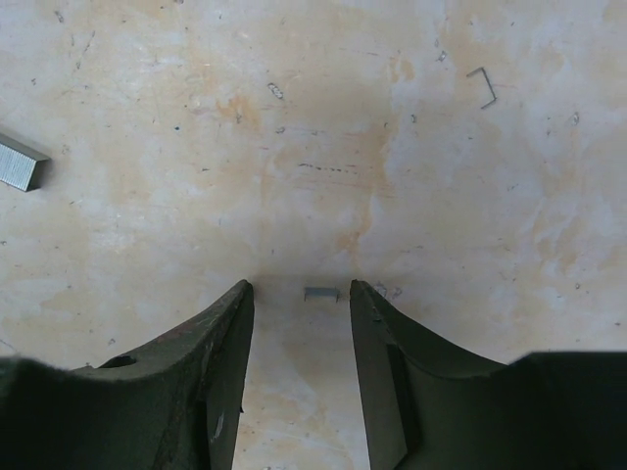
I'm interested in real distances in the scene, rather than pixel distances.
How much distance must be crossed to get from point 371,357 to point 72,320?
0.122 m

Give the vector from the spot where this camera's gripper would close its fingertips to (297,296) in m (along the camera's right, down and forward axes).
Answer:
(-0.003, 0.003, 0.004)

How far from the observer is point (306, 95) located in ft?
0.432

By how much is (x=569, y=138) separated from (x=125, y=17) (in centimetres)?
16.0

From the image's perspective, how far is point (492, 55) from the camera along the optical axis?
131 mm

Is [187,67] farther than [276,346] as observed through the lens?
No

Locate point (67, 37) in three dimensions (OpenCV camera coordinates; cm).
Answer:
(-8.0, -6.5, 12.3)

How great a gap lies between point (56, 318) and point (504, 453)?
0.165 metres

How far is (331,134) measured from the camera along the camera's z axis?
0.136 m

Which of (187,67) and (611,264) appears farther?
(611,264)

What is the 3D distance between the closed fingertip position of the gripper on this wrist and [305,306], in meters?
0.010

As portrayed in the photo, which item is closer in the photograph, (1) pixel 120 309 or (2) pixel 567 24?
(2) pixel 567 24

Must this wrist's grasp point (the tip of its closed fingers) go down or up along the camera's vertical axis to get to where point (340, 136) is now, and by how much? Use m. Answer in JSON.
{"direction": "up", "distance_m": 0.056}

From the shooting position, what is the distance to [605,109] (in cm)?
13.8

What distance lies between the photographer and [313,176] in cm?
14.0

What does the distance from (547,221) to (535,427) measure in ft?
0.442

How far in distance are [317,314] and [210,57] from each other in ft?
0.336

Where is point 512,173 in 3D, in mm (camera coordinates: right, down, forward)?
(75, -24, 143)

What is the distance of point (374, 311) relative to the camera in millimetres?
109

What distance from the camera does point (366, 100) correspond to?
5.24 inches

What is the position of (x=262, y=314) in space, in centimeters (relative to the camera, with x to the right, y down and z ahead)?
(-2.1, 3.1, 15.5)

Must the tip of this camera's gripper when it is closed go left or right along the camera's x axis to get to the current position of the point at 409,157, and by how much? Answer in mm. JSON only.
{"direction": "right", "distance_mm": 38}

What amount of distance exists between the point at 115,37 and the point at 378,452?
146mm

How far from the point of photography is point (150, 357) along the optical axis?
76mm

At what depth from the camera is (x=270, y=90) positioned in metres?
0.131
